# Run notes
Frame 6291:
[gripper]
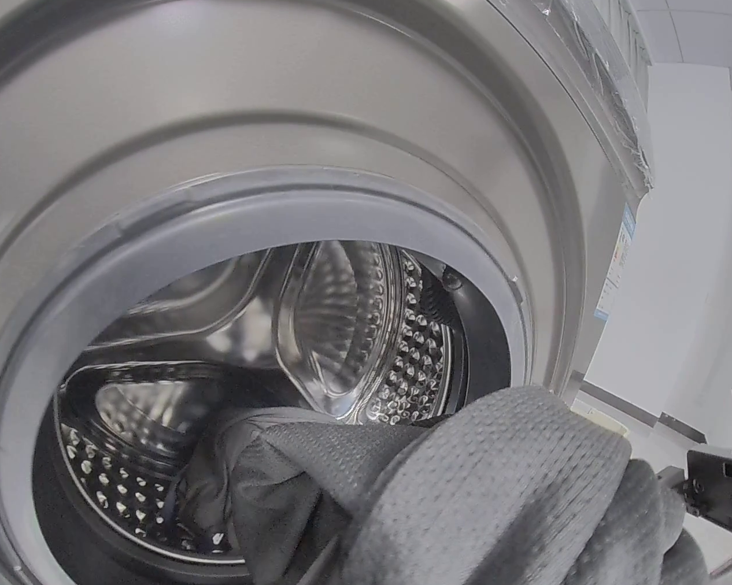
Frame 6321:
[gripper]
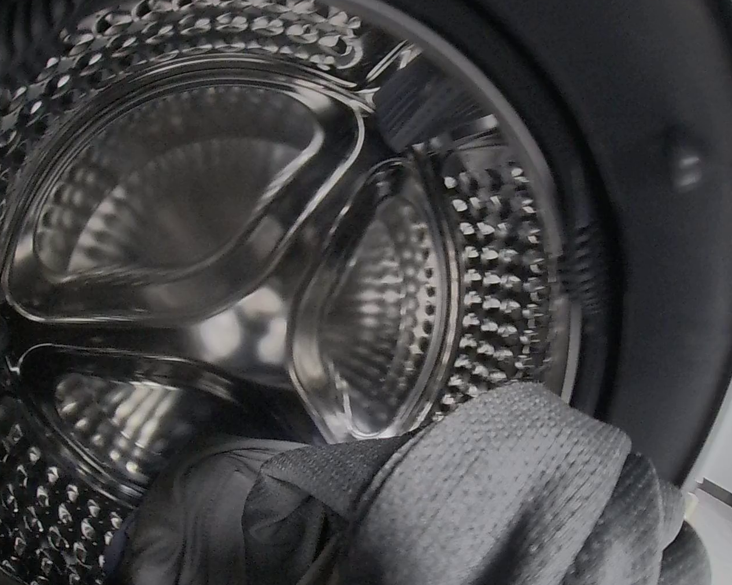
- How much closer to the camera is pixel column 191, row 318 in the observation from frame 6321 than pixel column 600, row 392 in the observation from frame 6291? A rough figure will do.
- 60 in.
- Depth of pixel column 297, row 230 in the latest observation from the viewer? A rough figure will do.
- 11 in.
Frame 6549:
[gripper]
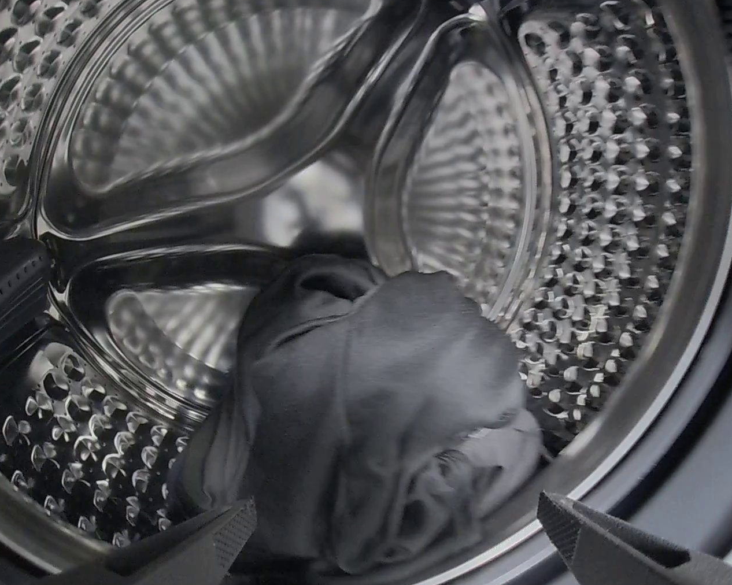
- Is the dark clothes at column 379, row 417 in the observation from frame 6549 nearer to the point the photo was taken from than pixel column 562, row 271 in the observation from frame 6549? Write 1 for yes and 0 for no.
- 1
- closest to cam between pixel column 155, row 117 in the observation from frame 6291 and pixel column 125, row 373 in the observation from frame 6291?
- Pixel column 155, row 117 in the observation from frame 6291.
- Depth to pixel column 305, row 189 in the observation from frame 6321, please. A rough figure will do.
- 11 in.
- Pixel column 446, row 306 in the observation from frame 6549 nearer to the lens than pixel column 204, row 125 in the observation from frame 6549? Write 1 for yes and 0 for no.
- 1
